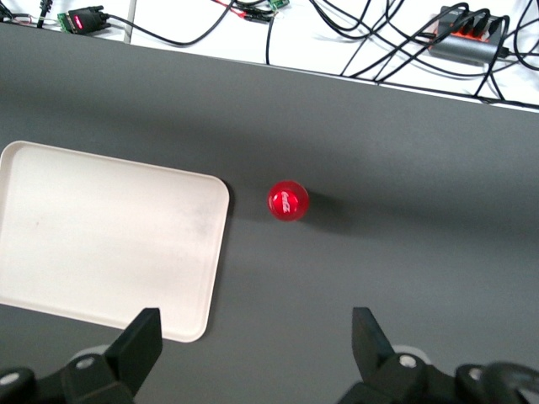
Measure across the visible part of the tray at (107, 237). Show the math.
True span ≈ 26.7 cm
Opposite edges: (88, 320), (118, 159)
Apparent span = √((118 - 88)² + (320 - 159)²) = 164 px
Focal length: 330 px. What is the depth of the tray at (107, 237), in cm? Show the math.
Distance = focal length · true span / apparent span = 330 · 26.7 / 164 = 53.7 cm
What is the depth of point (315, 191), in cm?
50.4
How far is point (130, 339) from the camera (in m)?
0.11
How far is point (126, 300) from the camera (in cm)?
52.0
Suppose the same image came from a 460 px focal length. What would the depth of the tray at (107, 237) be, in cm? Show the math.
Distance = focal length · true span / apparent span = 460 · 26.7 / 164 = 74.9 cm
